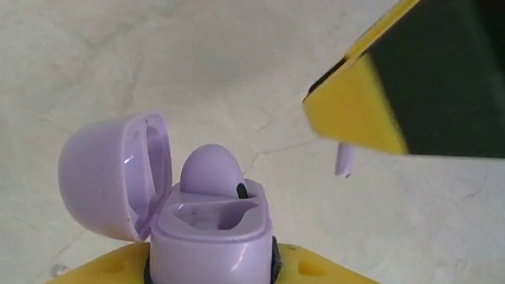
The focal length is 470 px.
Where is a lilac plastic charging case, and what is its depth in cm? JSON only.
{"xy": [209, 233], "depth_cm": 7.0}
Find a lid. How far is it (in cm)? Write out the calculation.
Location: (115, 163)
Endpoints: (109, 120), (122, 239)
Span in pixels = sqrt((122 - 109)^2 + (239 - 120)^2) = 120 px
Physical span ≈ 2.0 cm
Depth = focal length * physical span / span in pixels = 470 * 2.0 / 120 = 7.8 cm
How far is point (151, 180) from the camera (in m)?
0.087
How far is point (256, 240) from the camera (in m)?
0.069
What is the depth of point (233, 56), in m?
0.343
